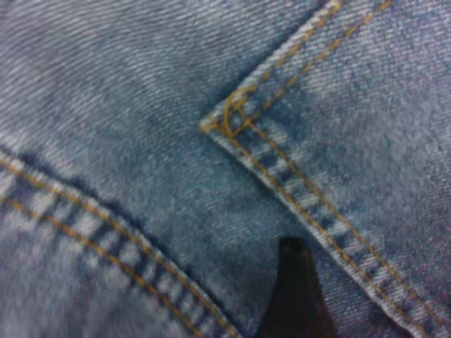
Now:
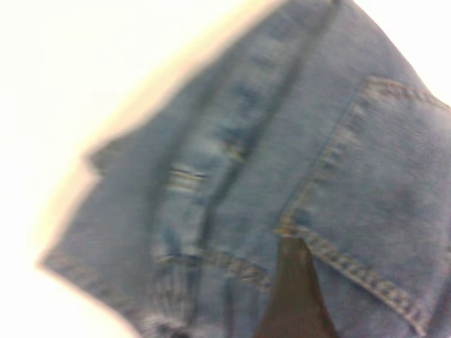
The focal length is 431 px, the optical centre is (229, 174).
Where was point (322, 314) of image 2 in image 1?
on the gripper
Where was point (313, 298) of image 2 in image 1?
on the gripper
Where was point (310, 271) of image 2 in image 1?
on the gripper
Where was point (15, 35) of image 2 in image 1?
out of view
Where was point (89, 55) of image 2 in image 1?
out of view
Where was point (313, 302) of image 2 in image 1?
on the gripper
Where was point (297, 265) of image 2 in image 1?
on the gripper
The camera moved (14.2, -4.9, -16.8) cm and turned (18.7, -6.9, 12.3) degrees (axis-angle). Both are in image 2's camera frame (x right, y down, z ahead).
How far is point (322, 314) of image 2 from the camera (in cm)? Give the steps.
Same point in image 1: it moves with the camera, so can't triangulate
Depth ≈ 8.6 cm
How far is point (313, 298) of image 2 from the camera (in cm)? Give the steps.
Same point in image 1: it moves with the camera, so can't triangulate
Depth ≈ 9.5 cm
